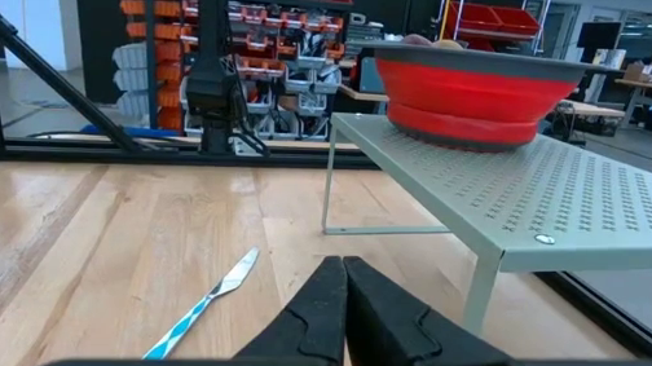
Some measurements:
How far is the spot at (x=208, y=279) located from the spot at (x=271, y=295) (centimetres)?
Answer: I get 6.6 centimetres.
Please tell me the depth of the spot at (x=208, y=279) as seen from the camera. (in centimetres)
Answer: 40.6 centimetres from the camera.
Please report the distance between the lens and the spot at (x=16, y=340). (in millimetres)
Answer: The spot at (x=16, y=340) sits about 299 millimetres away.
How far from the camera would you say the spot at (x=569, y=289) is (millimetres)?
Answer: 452 millimetres or so.
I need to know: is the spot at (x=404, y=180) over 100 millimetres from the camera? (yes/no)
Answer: yes
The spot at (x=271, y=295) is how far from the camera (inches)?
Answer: That's 15.6 inches.
